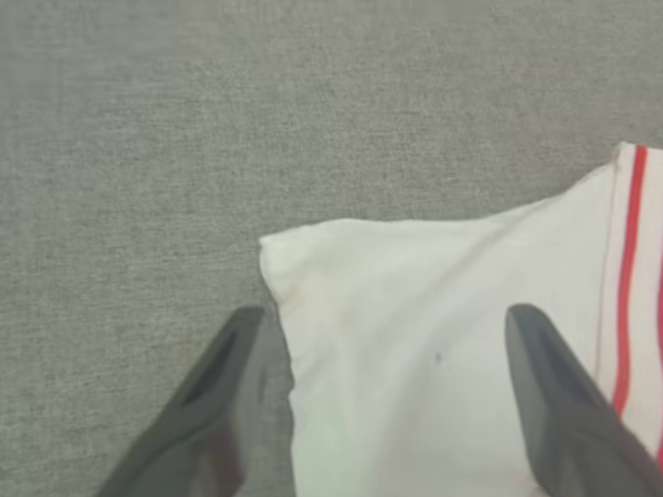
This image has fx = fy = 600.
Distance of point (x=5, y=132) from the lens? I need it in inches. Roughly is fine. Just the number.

8

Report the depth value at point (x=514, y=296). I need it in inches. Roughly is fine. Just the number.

6

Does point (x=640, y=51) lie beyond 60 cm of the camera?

nope

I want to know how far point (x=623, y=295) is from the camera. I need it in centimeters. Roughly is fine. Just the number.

16

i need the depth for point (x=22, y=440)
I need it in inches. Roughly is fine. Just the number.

7

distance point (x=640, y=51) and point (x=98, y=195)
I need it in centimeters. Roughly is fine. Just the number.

24

